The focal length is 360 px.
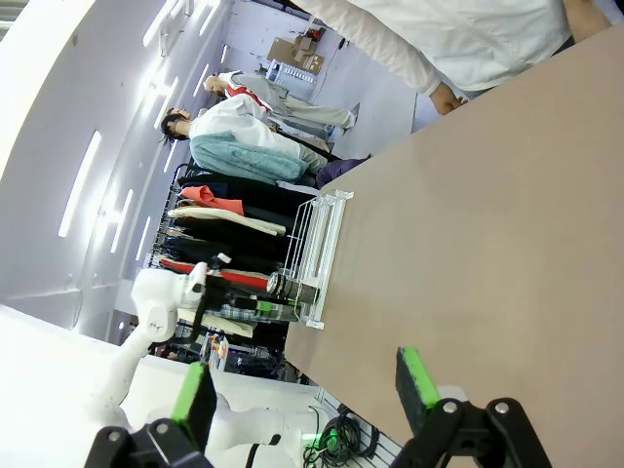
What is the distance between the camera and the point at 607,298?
0.285 meters

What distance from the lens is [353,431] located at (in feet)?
2.465

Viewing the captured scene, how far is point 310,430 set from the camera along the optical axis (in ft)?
2.905

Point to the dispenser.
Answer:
[318, 248]

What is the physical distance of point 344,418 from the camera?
775 mm
